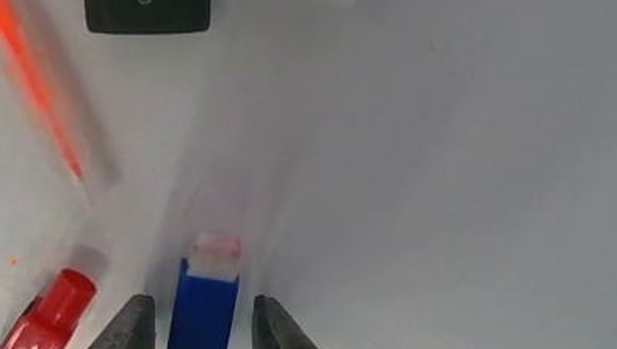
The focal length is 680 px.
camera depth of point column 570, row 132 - 15.2 centimeters.
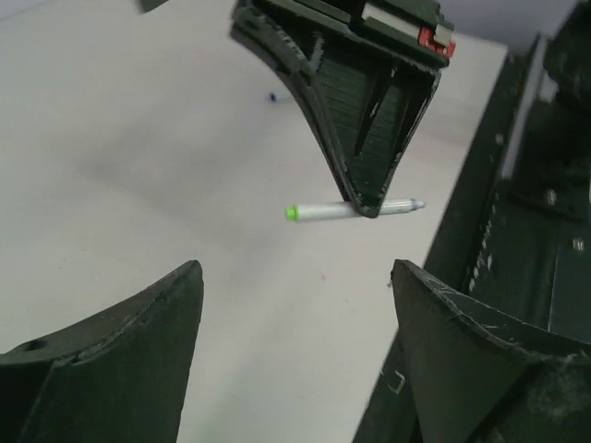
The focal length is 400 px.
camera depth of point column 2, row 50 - 55.1 centimeters.
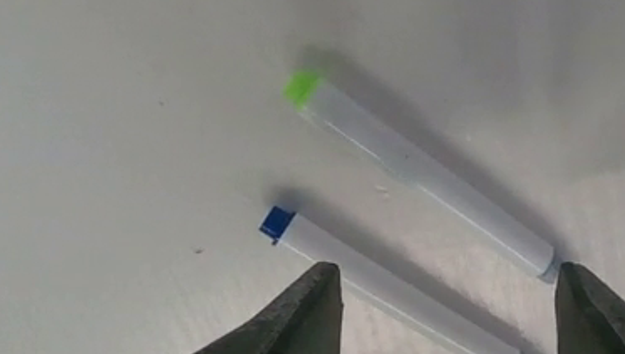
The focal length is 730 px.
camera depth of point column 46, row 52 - 18.8 centimeters.
